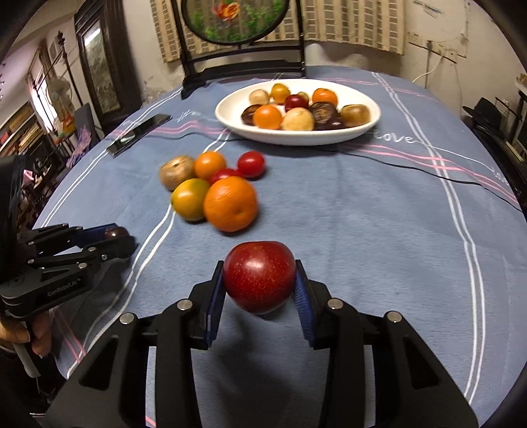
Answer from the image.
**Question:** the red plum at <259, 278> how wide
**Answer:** 38 mm

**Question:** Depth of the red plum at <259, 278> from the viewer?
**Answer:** 92 mm

